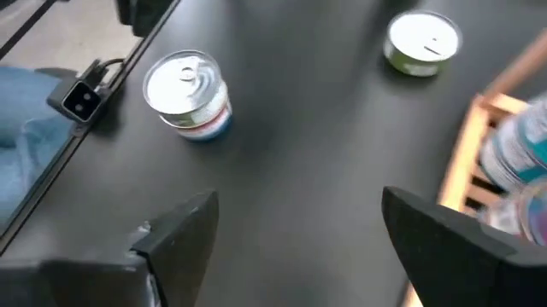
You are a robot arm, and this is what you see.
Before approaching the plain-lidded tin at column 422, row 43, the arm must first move 18.2 cm right and 6.2 cm up.
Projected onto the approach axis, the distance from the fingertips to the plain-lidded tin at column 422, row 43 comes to 28.6 cm.
